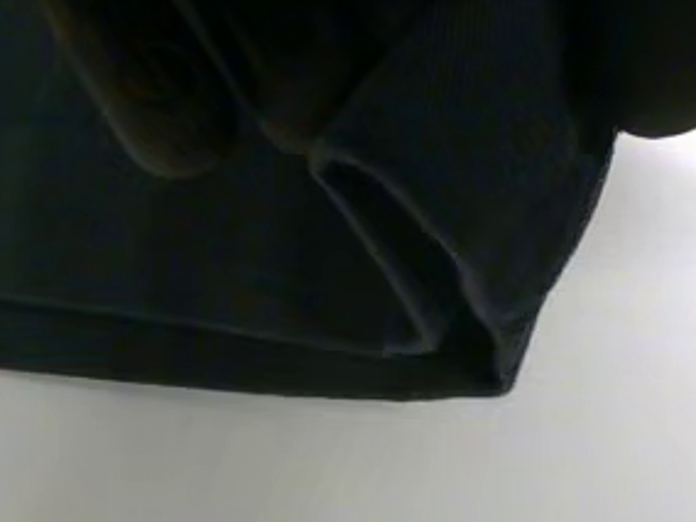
<question>Could you estimate how far point column 216, row 376 is from the camera?
[1] 9.3 in
[2] 4.4 in</question>
<answer>1</answer>
<question>how far is it point column 677, row 493 to point column 216, row 376
[1] 4.4 in
[2] 7.3 in
[3] 20.1 in
[4] 12.1 in</question>
<answer>1</answer>
<question>Tell me the distance between point column 13, row 515 and point column 351, row 420.
[1] 4.8 in
[2] 3.3 in</question>
<answer>2</answer>
<question>How far does the camera sit from point column 638, row 268?
[1] 9.2 in
[2] 6.2 in</question>
<answer>1</answer>
<question>Is point column 351, row 420 more than 19 in from where the picture was taken?
[1] Yes
[2] No</question>
<answer>2</answer>
<question>Length of the straight line joining point column 638, row 268 and point column 672, row 175?
[1] 1.0 in
[2] 0.5 in
[3] 4.6 in
[4] 2.2 in</question>
<answer>1</answer>
